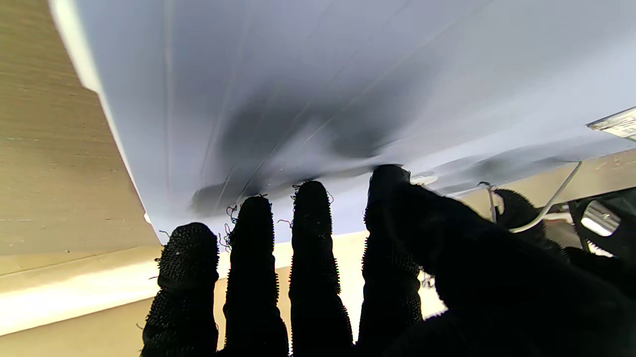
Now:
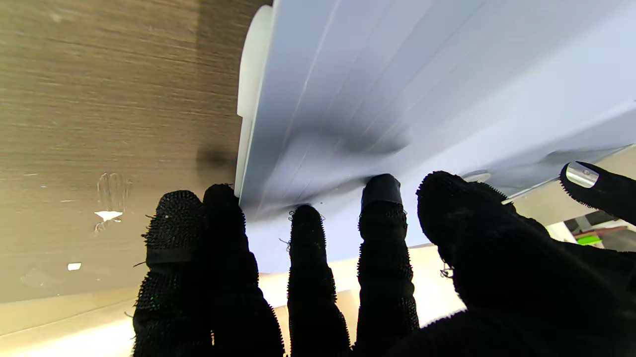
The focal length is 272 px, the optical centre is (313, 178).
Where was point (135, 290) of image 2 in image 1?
[64, 255]
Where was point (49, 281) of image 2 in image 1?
out of view
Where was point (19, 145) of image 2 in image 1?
out of view
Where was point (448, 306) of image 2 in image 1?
hidden
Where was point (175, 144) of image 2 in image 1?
[17, 121]
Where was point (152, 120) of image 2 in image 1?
out of view
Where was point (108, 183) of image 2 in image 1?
out of view
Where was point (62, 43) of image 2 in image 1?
out of view
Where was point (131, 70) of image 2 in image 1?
out of view
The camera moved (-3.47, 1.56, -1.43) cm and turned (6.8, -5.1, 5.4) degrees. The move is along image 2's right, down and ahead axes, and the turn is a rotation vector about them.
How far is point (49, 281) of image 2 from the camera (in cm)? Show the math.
Match in image 1: out of view, so can't triangulate
Depth ≈ 26.6 cm
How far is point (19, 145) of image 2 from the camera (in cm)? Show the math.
Match in image 1: out of view, so can't triangulate
Depth ≈ 9.8 cm
